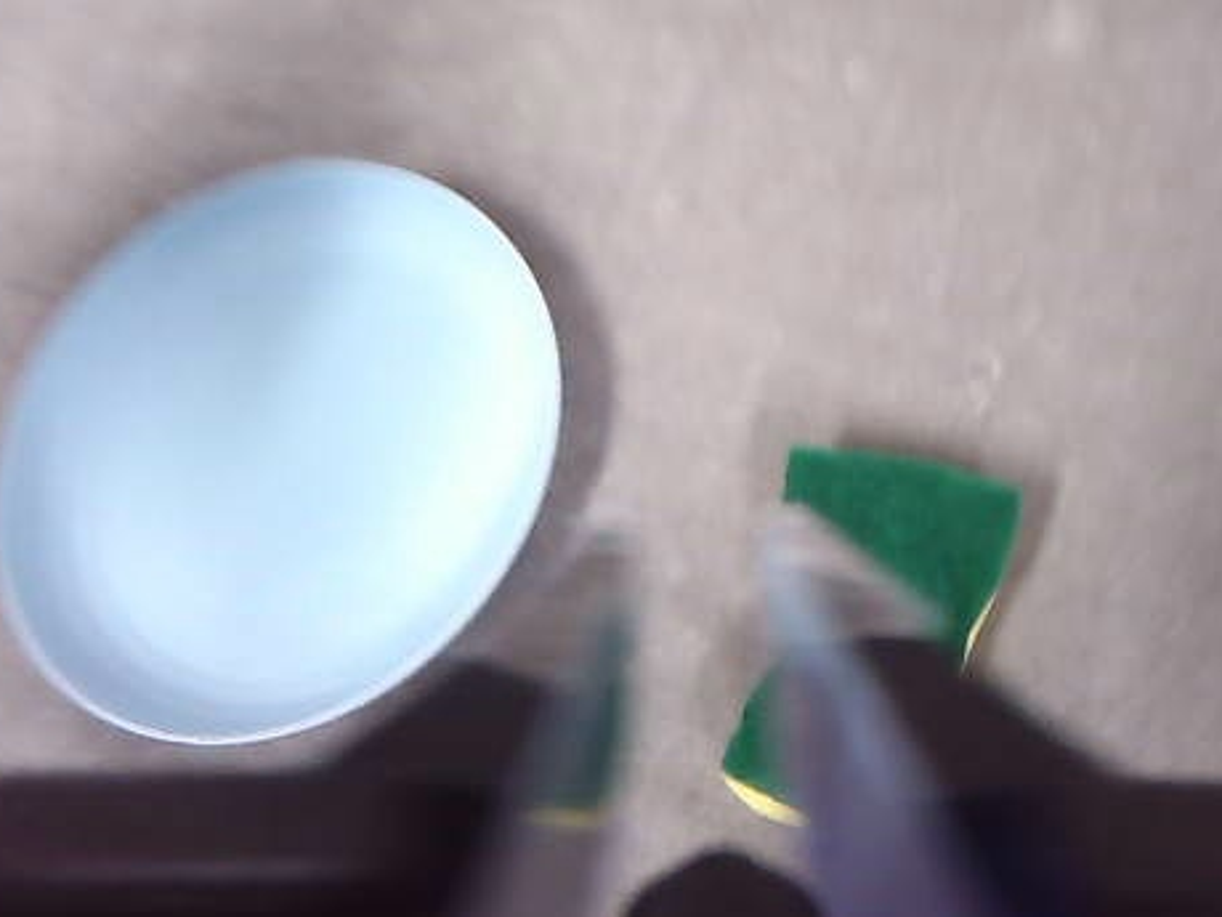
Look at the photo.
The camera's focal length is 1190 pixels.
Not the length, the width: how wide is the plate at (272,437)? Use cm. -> around 20.0 centimeters
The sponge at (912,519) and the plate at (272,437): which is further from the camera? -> the plate
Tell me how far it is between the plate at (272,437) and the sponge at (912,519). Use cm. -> around 22.7 centimeters
